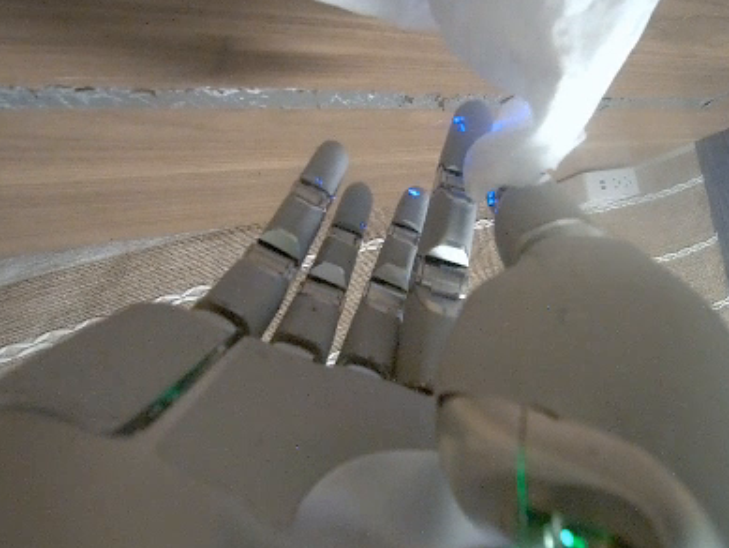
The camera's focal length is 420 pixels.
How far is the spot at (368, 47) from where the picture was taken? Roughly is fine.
About 191 mm from the camera.
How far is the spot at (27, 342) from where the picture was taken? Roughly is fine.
About 379 mm from the camera.
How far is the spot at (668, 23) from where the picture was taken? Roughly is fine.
About 228 mm from the camera.
